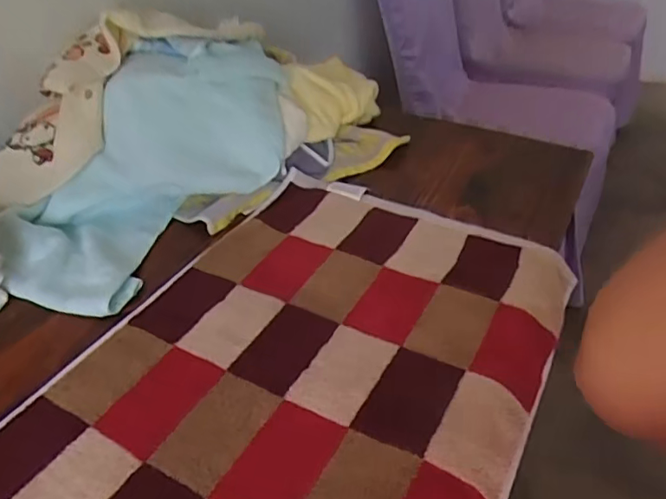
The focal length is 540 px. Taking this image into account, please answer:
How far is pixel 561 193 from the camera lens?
64.2 centimetres

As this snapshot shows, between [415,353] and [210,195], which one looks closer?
[415,353]

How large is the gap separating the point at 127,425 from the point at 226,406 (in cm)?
7.1

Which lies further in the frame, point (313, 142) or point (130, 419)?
point (313, 142)

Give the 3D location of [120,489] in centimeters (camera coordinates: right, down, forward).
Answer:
(-13.8, 15.7, 35.2)

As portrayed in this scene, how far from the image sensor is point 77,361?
1.434 feet

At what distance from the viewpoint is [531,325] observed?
0.456 metres

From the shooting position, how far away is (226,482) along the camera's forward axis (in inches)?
13.79

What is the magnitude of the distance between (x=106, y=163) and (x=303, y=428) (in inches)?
14.42

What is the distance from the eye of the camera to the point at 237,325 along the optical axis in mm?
464

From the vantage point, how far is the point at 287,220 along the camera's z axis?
0.578 m

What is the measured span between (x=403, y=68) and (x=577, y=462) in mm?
1007

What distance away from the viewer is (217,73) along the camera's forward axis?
58.1cm

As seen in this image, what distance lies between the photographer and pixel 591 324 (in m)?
0.290

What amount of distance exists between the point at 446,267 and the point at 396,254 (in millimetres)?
50

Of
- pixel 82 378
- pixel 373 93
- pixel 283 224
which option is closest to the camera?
pixel 82 378

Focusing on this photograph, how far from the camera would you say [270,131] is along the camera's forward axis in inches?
23.70

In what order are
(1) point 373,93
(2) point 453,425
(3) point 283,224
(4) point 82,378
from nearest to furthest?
(2) point 453,425 < (4) point 82,378 < (3) point 283,224 < (1) point 373,93

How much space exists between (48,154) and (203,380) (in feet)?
1.068

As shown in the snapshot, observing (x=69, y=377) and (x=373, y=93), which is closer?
(x=69, y=377)

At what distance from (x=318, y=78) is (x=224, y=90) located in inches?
6.36

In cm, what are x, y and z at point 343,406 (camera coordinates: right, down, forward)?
(0.8, 11.4, 39.3)

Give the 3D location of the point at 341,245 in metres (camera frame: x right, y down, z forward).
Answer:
(0.009, -0.004, 0.543)
